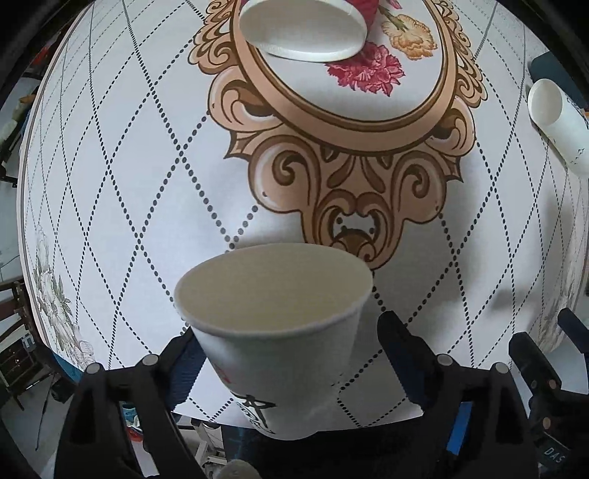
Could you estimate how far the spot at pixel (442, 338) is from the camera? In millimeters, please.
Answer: Around 133mm.
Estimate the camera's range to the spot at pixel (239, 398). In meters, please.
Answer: It's about 0.076m away.
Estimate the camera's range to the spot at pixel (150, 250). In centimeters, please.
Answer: About 12.7cm from the camera.
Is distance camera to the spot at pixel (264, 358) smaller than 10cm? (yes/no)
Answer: Yes
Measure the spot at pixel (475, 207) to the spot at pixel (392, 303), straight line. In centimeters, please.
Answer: Just about 8.7cm.
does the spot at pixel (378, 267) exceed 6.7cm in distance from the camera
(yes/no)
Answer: Yes
